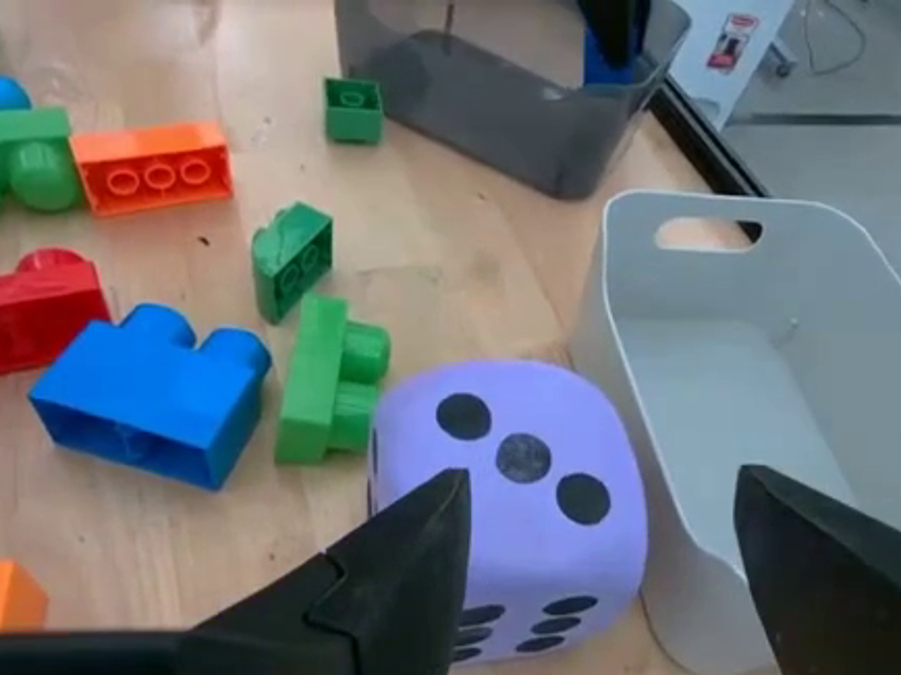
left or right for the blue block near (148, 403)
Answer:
left
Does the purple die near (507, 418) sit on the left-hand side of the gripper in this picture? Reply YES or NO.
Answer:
YES
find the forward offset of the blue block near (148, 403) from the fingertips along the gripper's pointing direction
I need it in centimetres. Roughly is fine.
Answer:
12
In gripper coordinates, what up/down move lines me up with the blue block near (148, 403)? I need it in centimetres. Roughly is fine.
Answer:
down by 4
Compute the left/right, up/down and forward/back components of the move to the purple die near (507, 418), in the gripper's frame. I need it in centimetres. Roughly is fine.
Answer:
left by 2, then down by 3, then forward by 10
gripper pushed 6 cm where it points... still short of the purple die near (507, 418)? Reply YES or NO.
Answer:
YES
